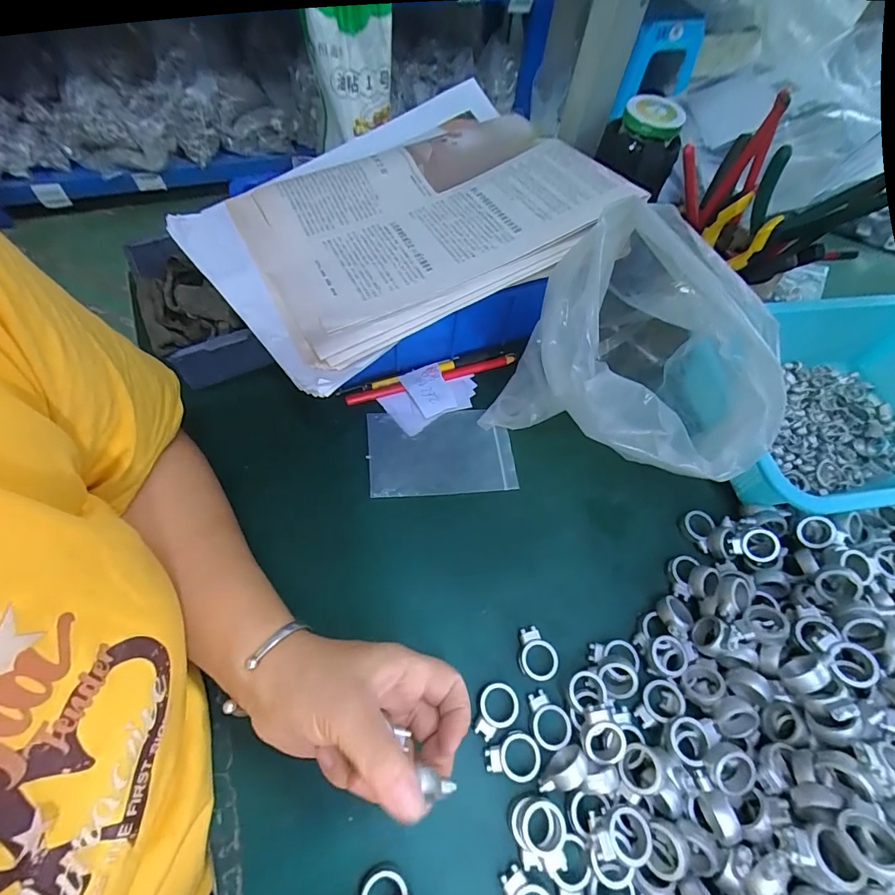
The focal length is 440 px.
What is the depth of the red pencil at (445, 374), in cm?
41.3
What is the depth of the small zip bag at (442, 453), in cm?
38.3
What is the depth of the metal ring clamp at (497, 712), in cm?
28.9
